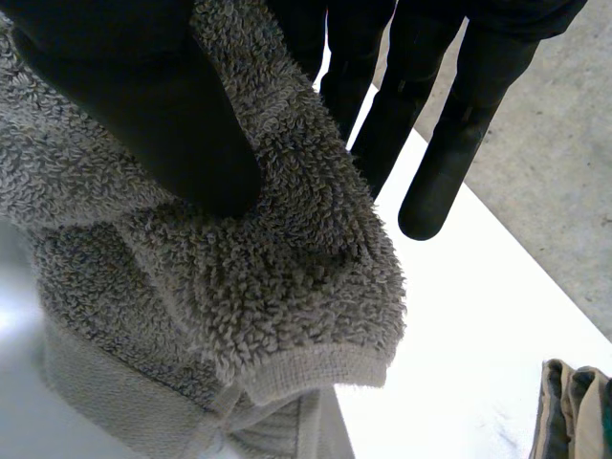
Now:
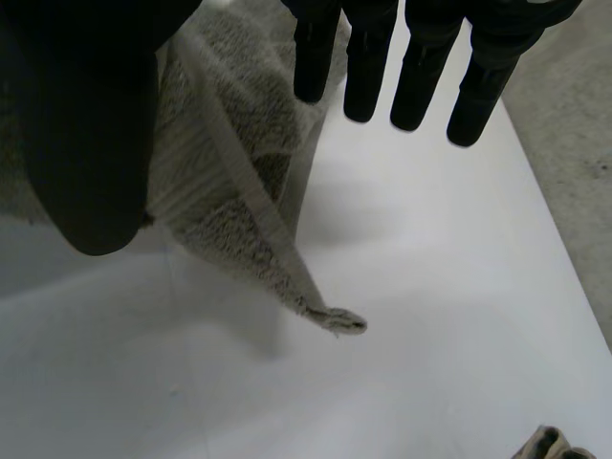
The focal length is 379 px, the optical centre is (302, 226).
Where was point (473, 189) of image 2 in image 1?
[405, 184]
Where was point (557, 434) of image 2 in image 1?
[559, 365]
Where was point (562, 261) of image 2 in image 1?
[489, 218]
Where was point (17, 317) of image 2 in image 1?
out of view
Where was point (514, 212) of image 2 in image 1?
hidden
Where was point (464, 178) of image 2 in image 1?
[395, 176]
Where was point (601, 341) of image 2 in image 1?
[542, 272]
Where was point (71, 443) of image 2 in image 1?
out of view
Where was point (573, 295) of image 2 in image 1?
[508, 242]
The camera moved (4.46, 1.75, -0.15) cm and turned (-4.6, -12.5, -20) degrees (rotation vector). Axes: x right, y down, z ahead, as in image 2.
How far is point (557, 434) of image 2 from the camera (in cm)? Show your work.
In image 1: (559, 365)
Lens distortion: small
With the camera's turn undone = (559, 365) rotated by (4.6, 12.5, 20) degrees = (614, 458)
Disparity in x = 614 − 557 = 57 px
Pixels from centre = 614 − 302 = 312 px
Depth = (focal length × move right − pixels from centre × move ahead) ÷ disparity = (379 × 4.46 − 312 × (-0.15)) ÷ 57 = (1690.34 − (-46.8)) ÷ 57 = 1737.14 ÷ 57 = 30.5 cm
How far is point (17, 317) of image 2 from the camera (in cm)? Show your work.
In image 1: out of view, so can't triangulate
Depth by eye ≈ 14.7 cm
